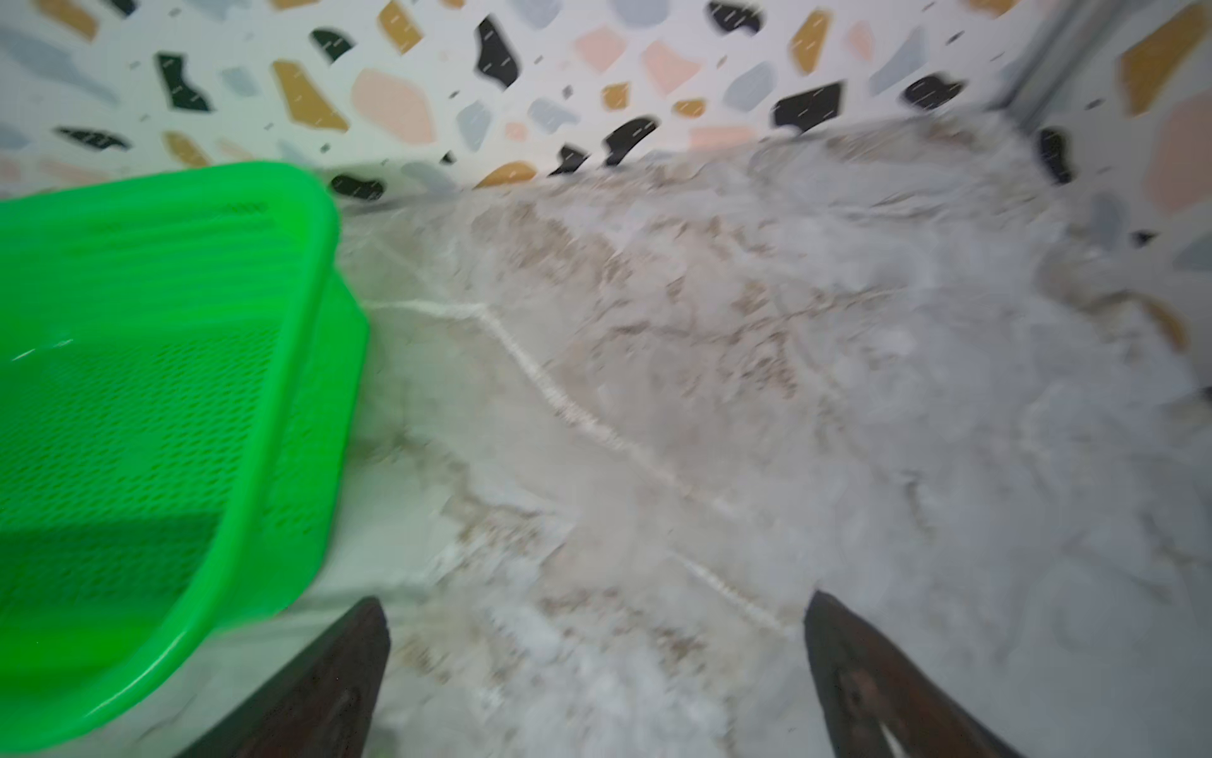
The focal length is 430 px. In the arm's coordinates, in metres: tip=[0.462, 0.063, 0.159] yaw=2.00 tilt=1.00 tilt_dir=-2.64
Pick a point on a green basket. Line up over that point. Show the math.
Green basket: pixel (183, 322)
Going straight down, the gripper lands at: (631, 635)
Offset right in the picture ≈ -0.343 m
Offset up in the picture ≈ 0.195 m
Picture right, in the arm's axes = (cos(yaw), sin(yaw)) = (cos(2.00), sin(2.00)) = (-0.416, 0.909)
Picture up, in the arm's axes = (-sin(yaw), cos(yaw)) = (-0.909, -0.416)
Move = offset right × picture right + offset up × picture up = -0.343 × (-0.416, 0.909) + 0.195 × (-0.909, -0.416) = (-0.035, -0.393) m
New position = tip + move = (0.462, 0.063) + (-0.035, -0.393) = (0.427, -0.330) m
Distance to move = √((-0.035)² + (-0.393)²) = 0.395 m
Already lined up (within 0.02 m)? 0.395 ≥ 0.02, so no
